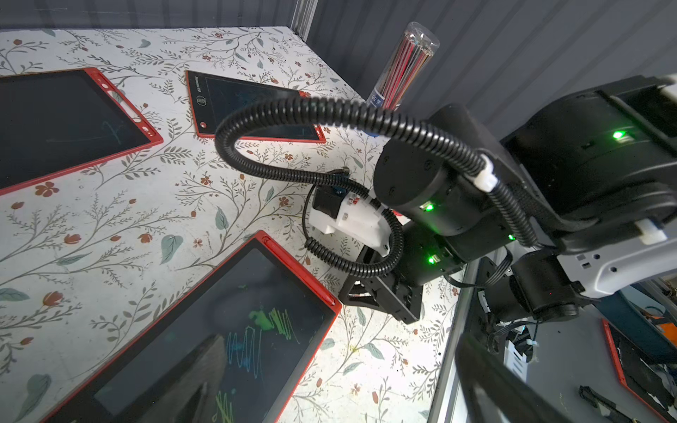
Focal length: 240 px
> What left-right shift would put the TCP in line with the tablet at (217,363)? Tell me briefly.
Roughly 0.05 meters left for the tablet at (217,363).
